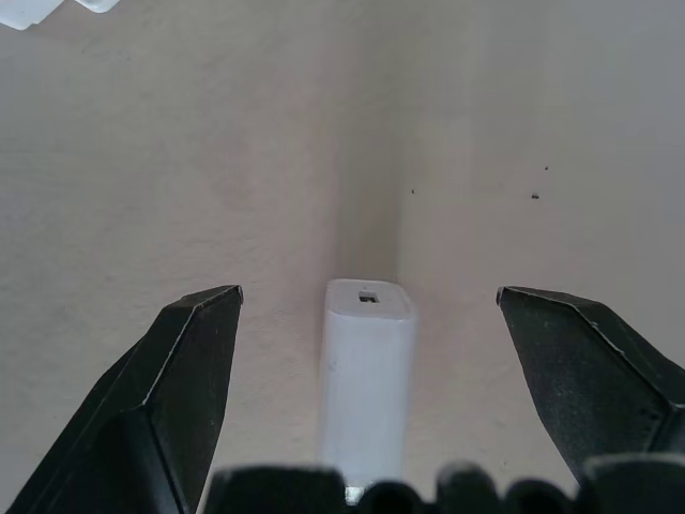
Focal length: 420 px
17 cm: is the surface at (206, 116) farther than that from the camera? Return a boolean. false
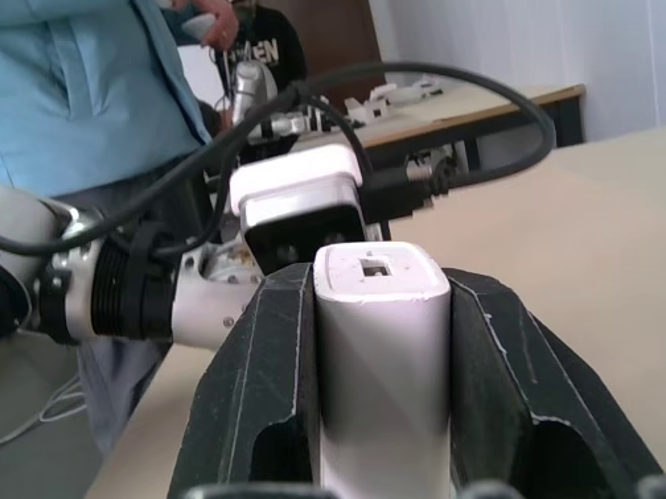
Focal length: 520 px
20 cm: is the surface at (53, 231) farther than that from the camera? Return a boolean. true
